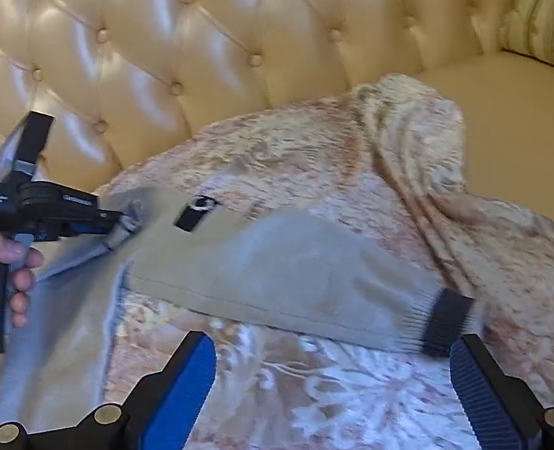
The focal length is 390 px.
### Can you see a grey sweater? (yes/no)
yes

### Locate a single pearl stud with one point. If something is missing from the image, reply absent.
absent

